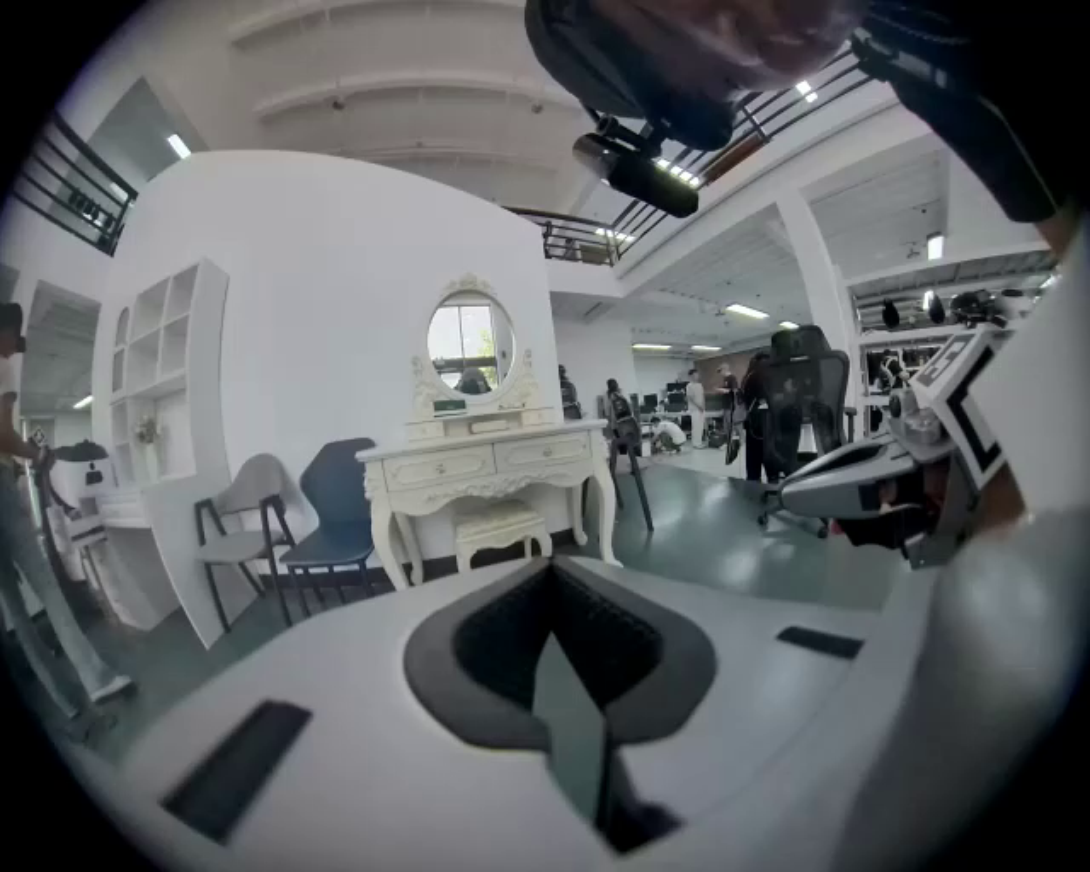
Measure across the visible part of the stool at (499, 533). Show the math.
True size: about 33.7 cm
Endpoints: (454, 542), (545, 525)
Size in pixels = sqrt((545 - 454)^2 + (542 - 525)^2) = 93 px
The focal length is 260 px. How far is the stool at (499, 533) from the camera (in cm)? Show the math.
Distance = focal length * true size / size in pixels = 260 * 33.7 / 93 = 94.2 cm
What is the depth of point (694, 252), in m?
1.815
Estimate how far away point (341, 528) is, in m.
0.885
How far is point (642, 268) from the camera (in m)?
2.386
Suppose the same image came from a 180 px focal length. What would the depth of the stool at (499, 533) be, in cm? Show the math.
Distance = focal length * true size / size in pixels = 180 * 33.7 / 93 = 65.2 cm
